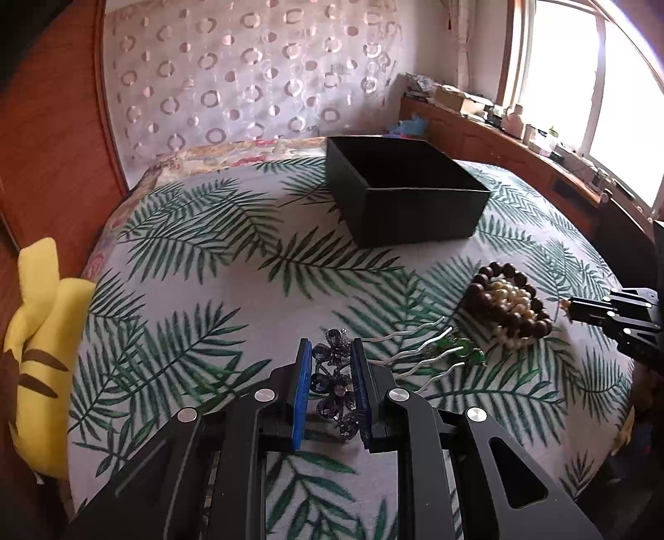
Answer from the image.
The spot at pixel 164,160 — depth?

roughly 98.7cm

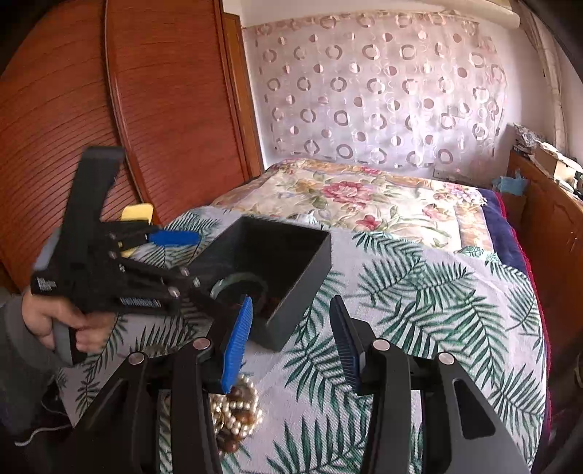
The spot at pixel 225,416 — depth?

roughly 13.3cm

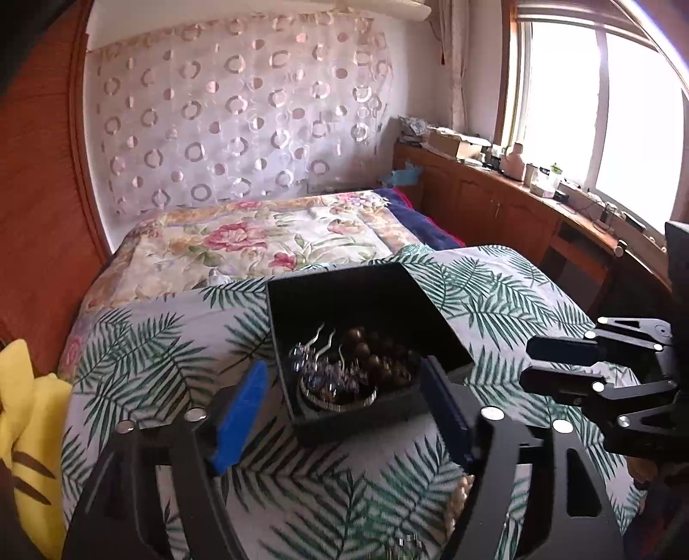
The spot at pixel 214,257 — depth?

roughly 85.8cm

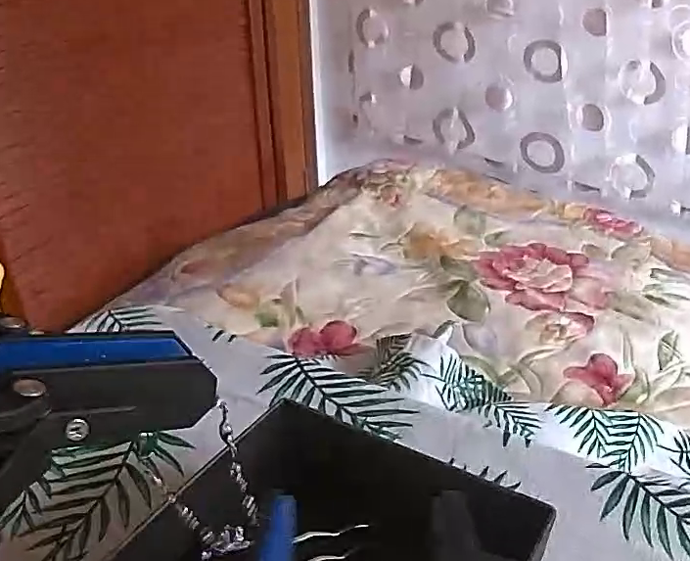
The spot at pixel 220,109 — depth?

roughly 122.9cm

